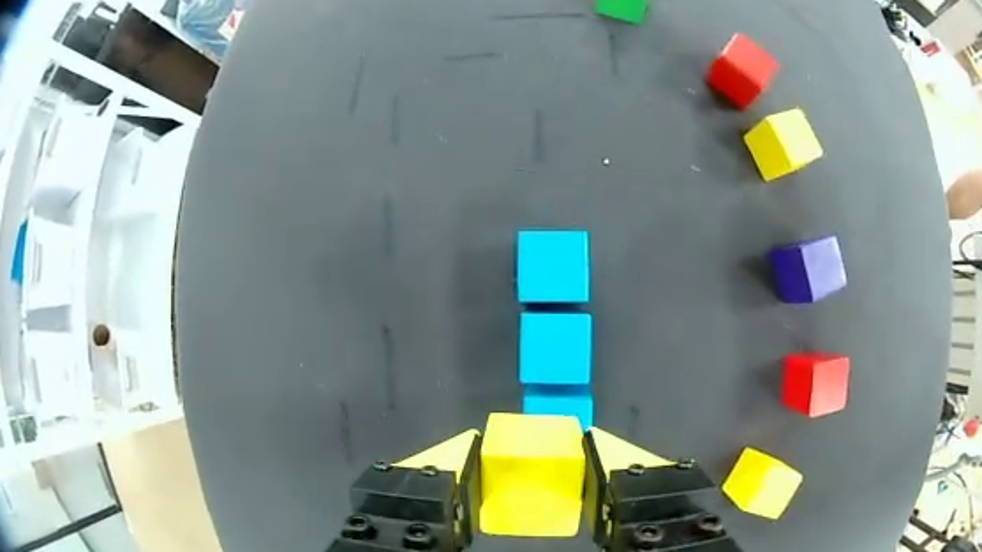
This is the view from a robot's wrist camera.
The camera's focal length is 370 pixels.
If the image were flipped only top to bottom, which side of the small light-blue plastic-looking cube seen at x=552, y=260 would the red cube seen at x=744, y=69 be on, left or right?
Answer:
right
Which way, right or left, would the red cube seen at x=744, y=69 travel in the picture if someone kicked it straight away from the small light-blue plastic-looking cube seen at x=552, y=260?
Answer:
right
